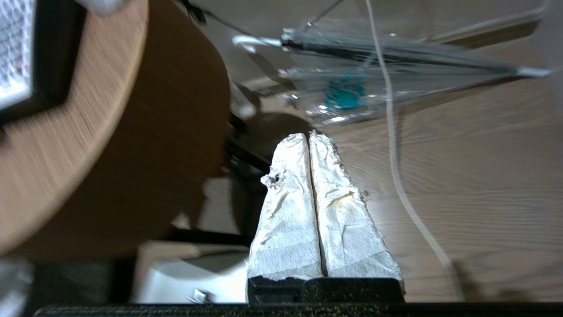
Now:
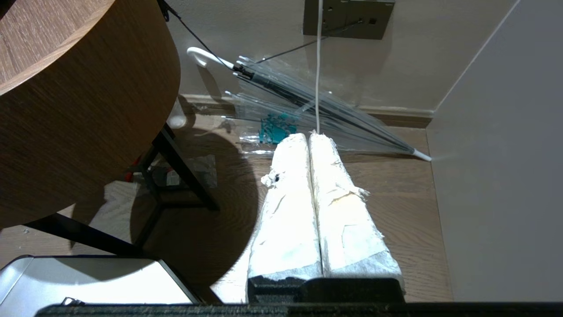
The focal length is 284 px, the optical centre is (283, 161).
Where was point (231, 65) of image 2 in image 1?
[278, 42]
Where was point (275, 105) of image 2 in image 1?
[333, 69]
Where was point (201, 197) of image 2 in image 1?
hidden
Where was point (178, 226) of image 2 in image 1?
hidden
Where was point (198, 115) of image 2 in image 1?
[263, 100]
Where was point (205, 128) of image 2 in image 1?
[273, 110]
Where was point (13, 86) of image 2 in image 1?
[94, 154]
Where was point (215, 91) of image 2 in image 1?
[272, 71]
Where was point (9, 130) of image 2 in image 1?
[105, 188]
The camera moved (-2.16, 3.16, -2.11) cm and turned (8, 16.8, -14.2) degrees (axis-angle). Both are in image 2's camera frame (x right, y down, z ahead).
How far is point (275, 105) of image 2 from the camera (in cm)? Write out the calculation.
Same point in image 1: (333, 69)
Lens distortion: small
Corrected for the turn = (333, 69) rotated by (-8, -16.8, 14.2) degrees = (265, 116)
Disparity in y = 116 − 105 = 11 px
Pixels from centre = 116 − 161 = -45 px
Depth = (focal length × move down − pixels from centre × move ahead) / disparity = (284 × 3.16 − (-45) × (-2.11)) / 11 = (897.44 − 94.95) / 11 = 802.49 / 11 = 73.0 cm
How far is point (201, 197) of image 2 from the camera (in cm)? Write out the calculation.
Same point in image 1: hidden, so can't triangulate
Estimated depth ≈ 67.1 cm
